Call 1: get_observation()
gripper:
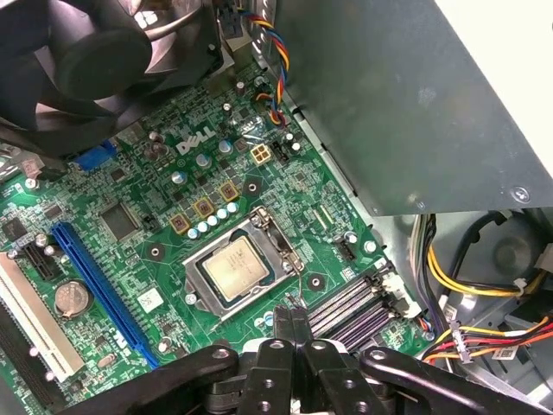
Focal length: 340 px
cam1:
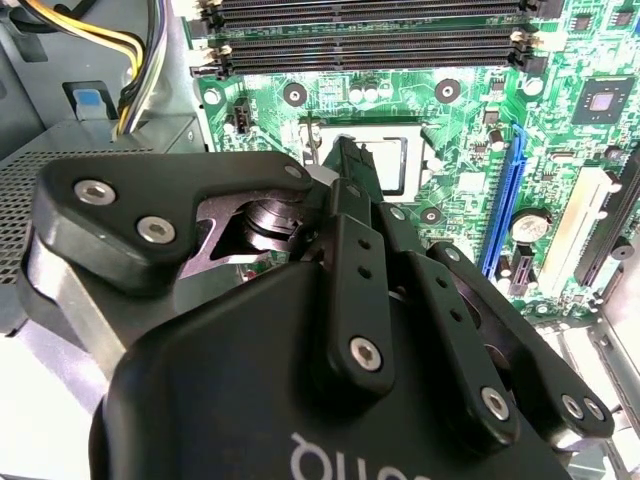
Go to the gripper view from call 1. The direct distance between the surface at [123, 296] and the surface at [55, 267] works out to 4.6 cm.
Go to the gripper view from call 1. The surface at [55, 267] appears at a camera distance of 21.5 cm.
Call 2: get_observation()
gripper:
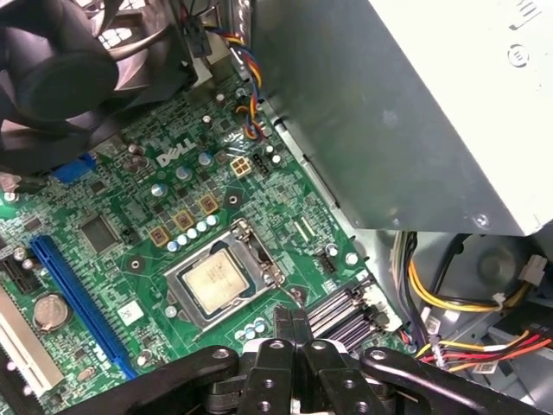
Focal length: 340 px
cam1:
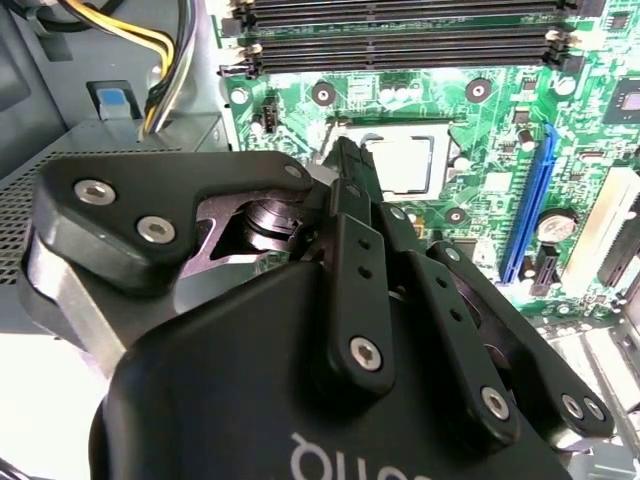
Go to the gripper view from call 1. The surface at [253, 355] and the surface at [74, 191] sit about 17.5 cm from each other.
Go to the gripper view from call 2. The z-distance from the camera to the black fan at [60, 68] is 11.4 cm.
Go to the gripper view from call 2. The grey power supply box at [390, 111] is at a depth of 11.4 cm.
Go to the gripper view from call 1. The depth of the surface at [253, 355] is 11.1 cm.
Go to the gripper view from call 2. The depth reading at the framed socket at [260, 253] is 22.6 cm.
